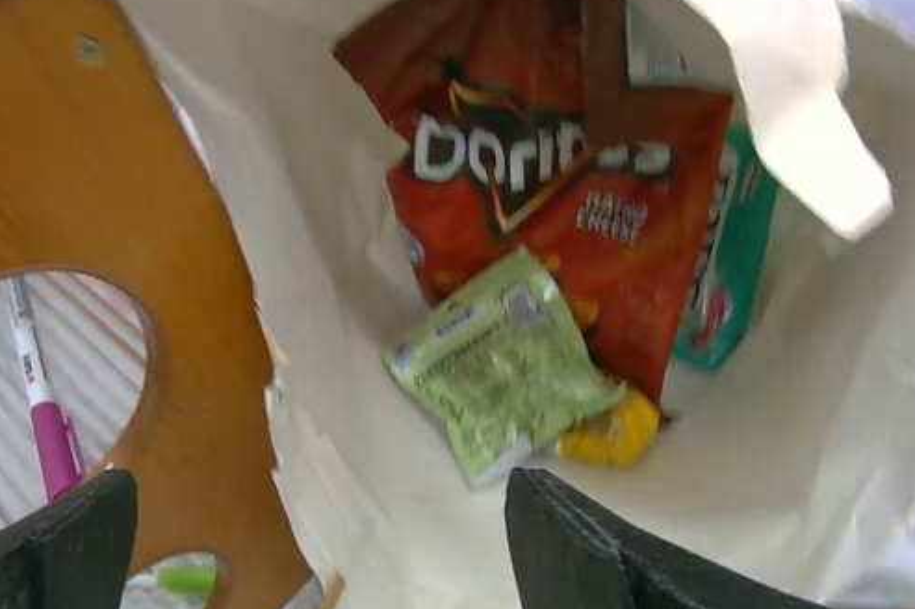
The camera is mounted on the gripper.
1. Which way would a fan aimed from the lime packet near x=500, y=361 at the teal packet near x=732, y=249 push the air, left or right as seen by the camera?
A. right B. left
A
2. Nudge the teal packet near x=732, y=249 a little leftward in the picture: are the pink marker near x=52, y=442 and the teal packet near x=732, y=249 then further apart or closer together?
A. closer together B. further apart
A
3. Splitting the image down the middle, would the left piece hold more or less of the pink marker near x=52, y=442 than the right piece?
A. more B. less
A
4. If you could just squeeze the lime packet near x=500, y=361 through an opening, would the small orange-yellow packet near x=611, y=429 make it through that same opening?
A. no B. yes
B
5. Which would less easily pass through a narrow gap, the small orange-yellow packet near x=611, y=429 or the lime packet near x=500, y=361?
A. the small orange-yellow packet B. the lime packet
B
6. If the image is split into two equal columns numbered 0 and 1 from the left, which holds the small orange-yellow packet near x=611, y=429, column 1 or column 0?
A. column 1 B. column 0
A
